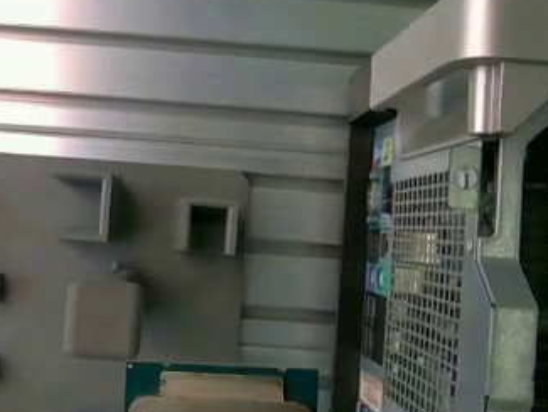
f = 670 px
So how far away from us is the spot at pixel [137, 9] in this picture? ~40.2 centimeters
Please determine how far apart the spot at pixel [137, 9] and the spot at pixel [83, 232] are. ~14.0 centimeters
Farther one, the spot at pixel [447, 78] or the spot at pixel [46, 162]? The spot at pixel [46, 162]
How far off is the spot at pixel [346, 309] from the spot at pixel [46, 162]? ~19.6 centimeters
Please estimate how far the spot at pixel [206, 73] lies from the spot at pixel [447, 78]. ~17.1 centimeters
